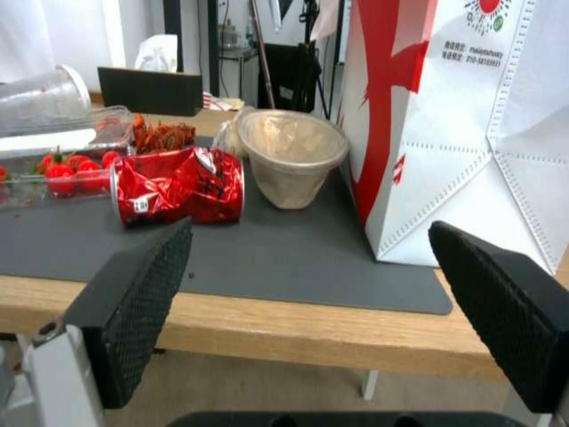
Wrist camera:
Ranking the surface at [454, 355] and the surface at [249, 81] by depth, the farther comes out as the surface at [249, 81].
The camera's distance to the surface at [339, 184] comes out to 45.8 cm.
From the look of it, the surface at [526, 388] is 7.5 cm from the camera.
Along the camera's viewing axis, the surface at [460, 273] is 10.0 cm out.
